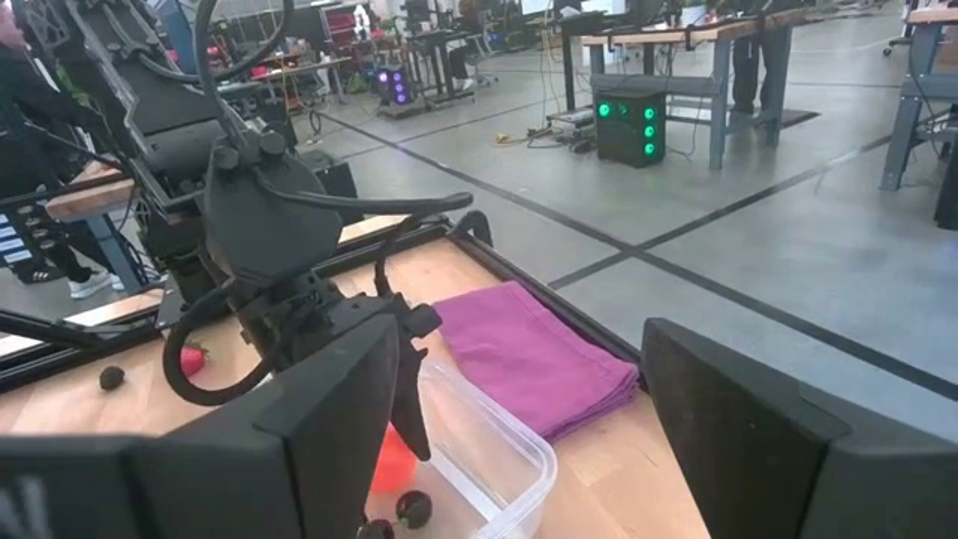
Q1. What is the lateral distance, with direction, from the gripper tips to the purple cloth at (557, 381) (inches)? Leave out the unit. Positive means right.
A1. 2.4

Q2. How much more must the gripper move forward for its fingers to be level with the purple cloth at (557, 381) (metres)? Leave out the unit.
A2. 0.276

